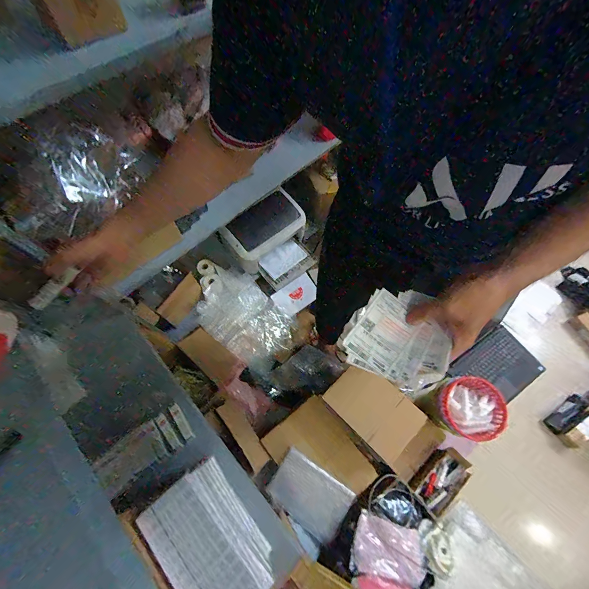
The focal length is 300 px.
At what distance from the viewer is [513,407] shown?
4.544 ft

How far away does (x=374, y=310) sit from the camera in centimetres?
42.5

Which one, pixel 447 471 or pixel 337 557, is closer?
pixel 337 557

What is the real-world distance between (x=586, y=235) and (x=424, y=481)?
106.7cm

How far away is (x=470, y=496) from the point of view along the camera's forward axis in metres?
1.238

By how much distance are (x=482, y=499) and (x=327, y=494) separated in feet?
2.413

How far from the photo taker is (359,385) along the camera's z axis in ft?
3.478

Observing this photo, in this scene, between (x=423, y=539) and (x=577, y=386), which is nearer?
(x=423, y=539)

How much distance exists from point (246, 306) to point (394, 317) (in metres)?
0.988

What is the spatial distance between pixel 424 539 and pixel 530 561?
0.641 m

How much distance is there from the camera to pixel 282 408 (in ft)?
3.858

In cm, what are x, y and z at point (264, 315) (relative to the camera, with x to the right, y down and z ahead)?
(-13.2, 9.2, 133.9)

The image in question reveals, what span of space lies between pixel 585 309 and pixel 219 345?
1757mm

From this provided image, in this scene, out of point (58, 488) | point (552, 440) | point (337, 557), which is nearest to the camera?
point (58, 488)

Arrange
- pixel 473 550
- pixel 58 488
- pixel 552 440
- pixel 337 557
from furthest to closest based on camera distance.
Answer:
1. pixel 552 440
2. pixel 473 550
3. pixel 337 557
4. pixel 58 488

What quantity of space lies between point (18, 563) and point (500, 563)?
1441mm

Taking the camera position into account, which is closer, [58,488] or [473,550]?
[58,488]

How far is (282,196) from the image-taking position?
4.264ft

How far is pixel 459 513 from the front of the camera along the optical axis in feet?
3.870

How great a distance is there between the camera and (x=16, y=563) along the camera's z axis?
1.723 feet

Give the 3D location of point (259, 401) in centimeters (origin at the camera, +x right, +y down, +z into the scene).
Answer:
(-14.0, 42.9, 119.5)

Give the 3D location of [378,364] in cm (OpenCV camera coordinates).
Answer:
(11.6, 9.7, 41.2)

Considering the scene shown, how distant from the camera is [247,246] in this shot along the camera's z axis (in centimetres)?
129.4
